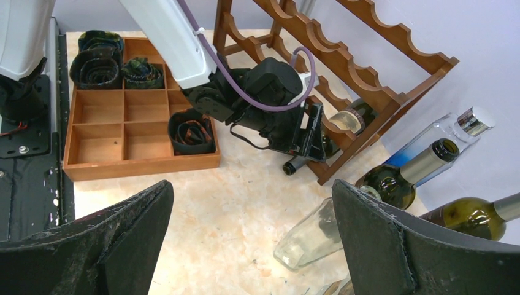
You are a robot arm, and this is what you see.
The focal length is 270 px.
Q1. After spinning the image a full circle, would the wine rack at (x=390, y=102) lie left or right of centre?
A1. Right

Q2. To turn away from the wine rack at (x=390, y=102), should the wrist camera pan left or right?
A2. Left

Q3. If the left and right halves of the photo were swapped, would the labelled bottle at (x=461, y=128) end up in the left half?
A3. Yes

